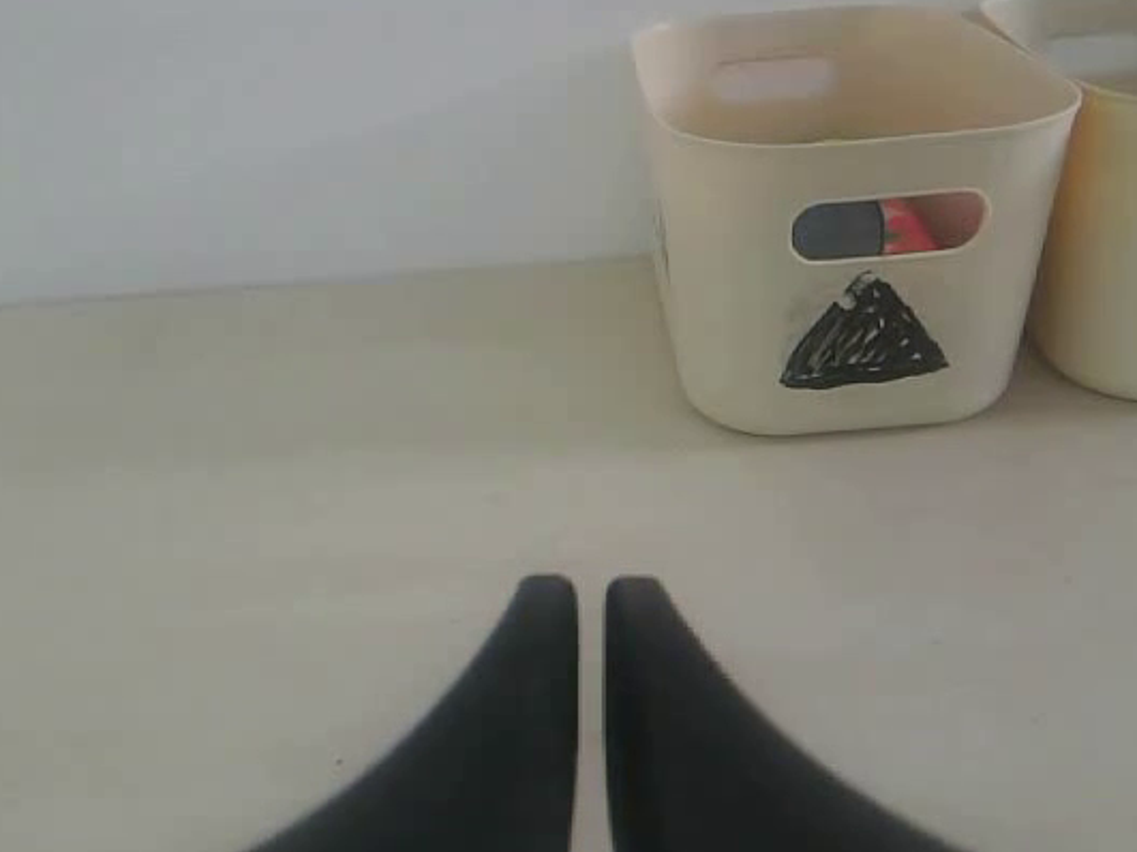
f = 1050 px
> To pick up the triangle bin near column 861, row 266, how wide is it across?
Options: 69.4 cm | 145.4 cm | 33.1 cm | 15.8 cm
15.8 cm
